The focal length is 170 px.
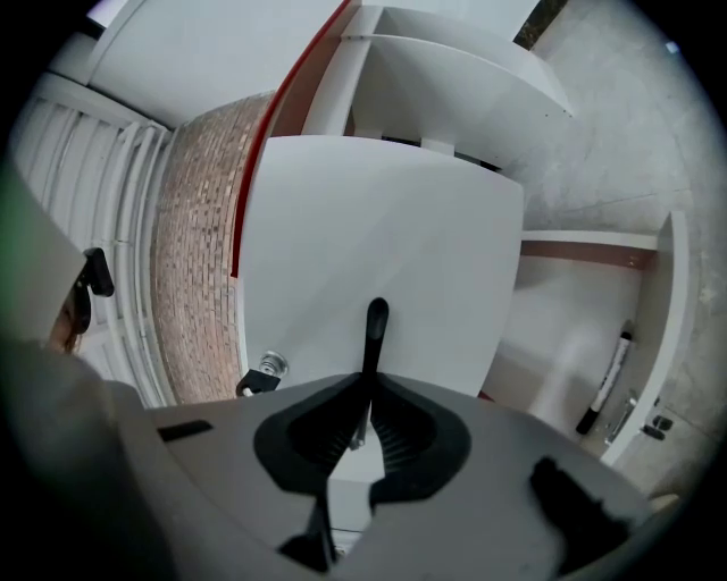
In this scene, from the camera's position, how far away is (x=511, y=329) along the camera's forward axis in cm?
26.2

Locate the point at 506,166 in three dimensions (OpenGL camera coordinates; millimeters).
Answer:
(654, 588, -574)

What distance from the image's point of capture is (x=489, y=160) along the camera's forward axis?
58.5 centimetres

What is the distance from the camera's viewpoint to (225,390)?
986 millimetres

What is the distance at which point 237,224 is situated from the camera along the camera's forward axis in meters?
0.19

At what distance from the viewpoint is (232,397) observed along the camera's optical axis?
99.0cm

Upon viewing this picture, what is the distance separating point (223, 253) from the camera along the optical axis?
0.84 m

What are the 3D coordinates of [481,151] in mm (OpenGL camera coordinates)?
(494, 607, -546)

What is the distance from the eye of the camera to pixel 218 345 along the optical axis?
36.61 inches

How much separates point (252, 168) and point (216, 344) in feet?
4.22

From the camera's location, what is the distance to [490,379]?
285 mm

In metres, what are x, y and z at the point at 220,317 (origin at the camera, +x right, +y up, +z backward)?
(-0.943, -0.174, -0.899)

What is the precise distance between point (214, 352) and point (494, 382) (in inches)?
60.18

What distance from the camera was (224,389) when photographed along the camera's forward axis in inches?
38.81
